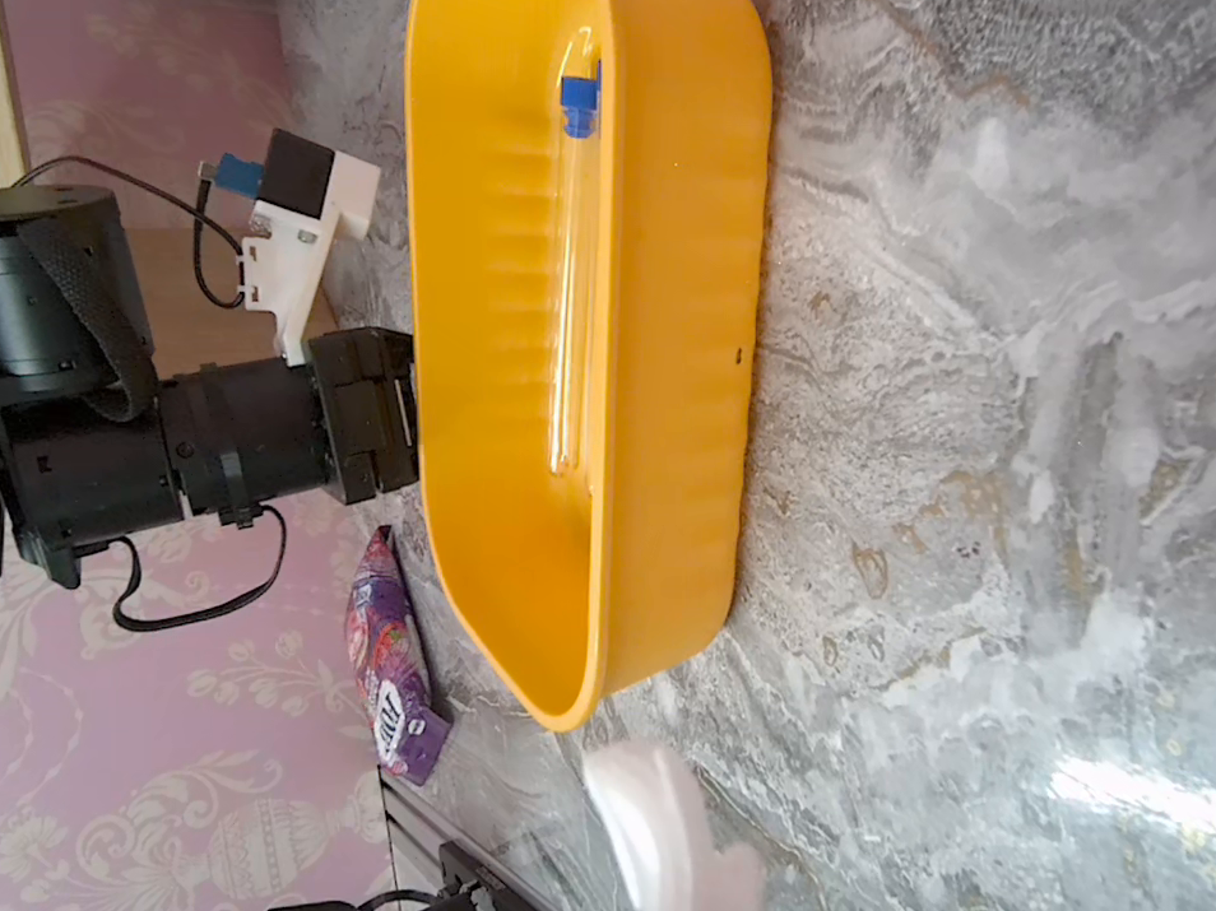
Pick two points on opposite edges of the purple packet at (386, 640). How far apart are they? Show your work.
Physical size ~ 17.2 cm
Edges: (362, 556), (426, 780)
Size in pixels = sqrt((426 - 362)**2 + (780 - 556)**2) = 233 px
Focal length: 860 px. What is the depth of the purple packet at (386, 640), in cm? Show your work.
Distance from the camera = focal length * physical size / size in pixels = 860 * 17.2 / 233 = 63.5 cm
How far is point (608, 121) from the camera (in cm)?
21.4
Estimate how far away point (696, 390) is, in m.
0.258
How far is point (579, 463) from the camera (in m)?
0.386
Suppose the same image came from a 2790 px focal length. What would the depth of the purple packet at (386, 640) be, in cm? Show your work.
Distance from the camera = focal length * physical size / size in pixels = 2790 * 17.2 / 233 = 206.0 cm
